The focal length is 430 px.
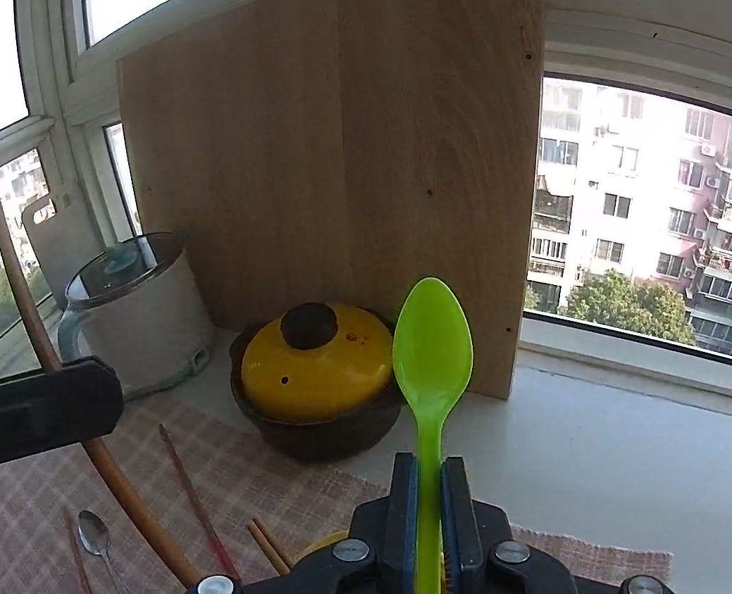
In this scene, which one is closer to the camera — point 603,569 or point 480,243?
point 603,569

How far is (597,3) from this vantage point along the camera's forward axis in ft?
0.798

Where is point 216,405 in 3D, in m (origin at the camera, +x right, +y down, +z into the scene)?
(-0.176, 0.121, 0.473)

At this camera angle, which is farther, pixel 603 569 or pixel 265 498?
pixel 265 498

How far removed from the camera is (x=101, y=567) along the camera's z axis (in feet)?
0.983

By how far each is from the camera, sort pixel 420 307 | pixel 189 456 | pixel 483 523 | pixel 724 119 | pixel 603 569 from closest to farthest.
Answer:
pixel 483 523 → pixel 420 307 → pixel 603 569 → pixel 724 119 → pixel 189 456

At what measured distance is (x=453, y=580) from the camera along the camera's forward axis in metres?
0.067

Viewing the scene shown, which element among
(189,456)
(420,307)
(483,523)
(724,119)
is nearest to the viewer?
(483,523)

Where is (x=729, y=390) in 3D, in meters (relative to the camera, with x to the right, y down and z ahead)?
(0.415, 0.095, 0.361)

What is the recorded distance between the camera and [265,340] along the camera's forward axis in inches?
15.88

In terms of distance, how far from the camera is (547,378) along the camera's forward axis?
447 mm

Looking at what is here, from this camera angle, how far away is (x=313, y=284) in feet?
1.593

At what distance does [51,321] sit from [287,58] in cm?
71.5

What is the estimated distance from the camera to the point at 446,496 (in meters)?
0.097

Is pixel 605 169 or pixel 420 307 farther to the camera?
pixel 605 169

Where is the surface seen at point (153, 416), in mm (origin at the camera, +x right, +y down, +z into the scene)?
(-260, 134, 467)

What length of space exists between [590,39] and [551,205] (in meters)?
0.199

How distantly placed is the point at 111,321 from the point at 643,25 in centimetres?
58.2

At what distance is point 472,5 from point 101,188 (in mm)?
770

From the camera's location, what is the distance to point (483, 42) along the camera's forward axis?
0.944 ft

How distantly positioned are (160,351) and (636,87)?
1.904 ft

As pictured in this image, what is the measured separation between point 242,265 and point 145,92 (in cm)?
28.2

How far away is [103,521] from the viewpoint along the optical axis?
34.5cm
